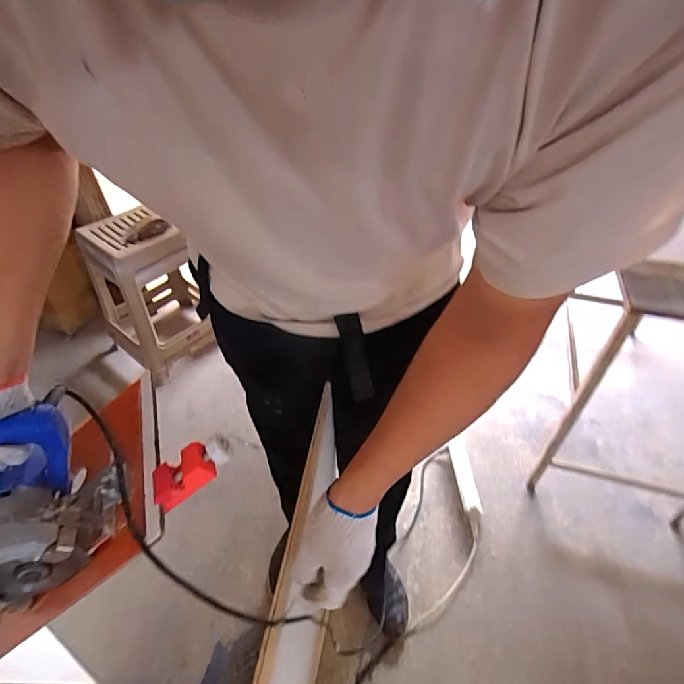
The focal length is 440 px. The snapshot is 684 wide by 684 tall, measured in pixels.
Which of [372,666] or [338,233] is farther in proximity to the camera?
[372,666]

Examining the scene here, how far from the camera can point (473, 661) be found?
1.021 meters

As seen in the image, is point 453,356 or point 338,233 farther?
point 453,356

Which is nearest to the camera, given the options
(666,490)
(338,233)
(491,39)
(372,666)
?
(491,39)

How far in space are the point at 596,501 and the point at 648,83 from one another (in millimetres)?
1422

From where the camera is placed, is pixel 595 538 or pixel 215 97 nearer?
pixel 215 97

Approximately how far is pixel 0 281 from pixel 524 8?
1.489 ft

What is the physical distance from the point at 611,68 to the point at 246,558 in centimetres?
125.9

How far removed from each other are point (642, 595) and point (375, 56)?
56.66 inches

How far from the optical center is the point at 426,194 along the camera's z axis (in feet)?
0.840

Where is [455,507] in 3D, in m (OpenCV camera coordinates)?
(0.327, 0.477, 1.277)

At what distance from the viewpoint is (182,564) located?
1119 millimetres

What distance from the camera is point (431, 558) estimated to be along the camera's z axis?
1.187 m

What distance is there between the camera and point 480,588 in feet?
3.711

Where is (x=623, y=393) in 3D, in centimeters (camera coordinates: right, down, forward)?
(102.1, 18.5, 159.9)

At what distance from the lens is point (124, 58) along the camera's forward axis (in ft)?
0.718

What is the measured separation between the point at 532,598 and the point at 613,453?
0.629 m

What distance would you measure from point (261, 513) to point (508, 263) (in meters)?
1.150

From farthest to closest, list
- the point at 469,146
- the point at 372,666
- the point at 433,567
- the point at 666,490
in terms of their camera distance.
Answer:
the point at 666,490
the point at 433,567
the point at 372,666
the point at 469,146

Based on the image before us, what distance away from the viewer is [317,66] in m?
0.198

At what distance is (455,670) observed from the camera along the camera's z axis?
1009 millimetres

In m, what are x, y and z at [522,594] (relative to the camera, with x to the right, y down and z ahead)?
(0.457, 0.641, 1.119)

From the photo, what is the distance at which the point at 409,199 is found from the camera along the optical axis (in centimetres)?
26.4
